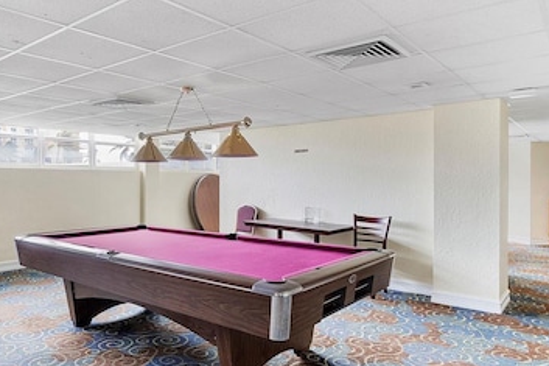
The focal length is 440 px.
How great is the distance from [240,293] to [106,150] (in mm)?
6526

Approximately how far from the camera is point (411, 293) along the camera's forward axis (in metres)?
6.20

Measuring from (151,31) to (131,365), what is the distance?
8.10 ft

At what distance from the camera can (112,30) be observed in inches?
107

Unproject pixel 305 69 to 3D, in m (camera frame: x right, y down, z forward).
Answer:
(0.23, -0.97, 3.90)

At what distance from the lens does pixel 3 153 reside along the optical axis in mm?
6568

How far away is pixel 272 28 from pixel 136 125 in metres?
4.67

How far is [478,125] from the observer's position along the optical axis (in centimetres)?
554

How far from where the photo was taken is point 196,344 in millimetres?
3812

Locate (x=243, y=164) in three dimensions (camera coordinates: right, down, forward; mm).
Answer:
(-607, -336, 7908)

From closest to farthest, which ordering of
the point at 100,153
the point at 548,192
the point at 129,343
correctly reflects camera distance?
the point at 129,343
the point at 100,153
the point at 548,192

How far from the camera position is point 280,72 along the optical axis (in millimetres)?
3971

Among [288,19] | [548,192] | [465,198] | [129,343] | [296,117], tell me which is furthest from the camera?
[548,192]

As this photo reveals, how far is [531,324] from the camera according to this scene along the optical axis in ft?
16.3

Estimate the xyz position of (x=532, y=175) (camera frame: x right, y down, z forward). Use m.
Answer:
(5.47, -0.18, 10.98)

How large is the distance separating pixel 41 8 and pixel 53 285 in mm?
4352

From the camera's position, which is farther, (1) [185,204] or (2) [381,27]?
(1) [185,204]

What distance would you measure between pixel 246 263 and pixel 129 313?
2015mm

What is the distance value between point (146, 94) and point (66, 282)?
2.14 meters

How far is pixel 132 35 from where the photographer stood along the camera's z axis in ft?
9.29

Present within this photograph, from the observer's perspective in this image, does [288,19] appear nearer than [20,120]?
Yes

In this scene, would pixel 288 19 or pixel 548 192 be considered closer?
pixel 288 19

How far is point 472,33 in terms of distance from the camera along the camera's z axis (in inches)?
124
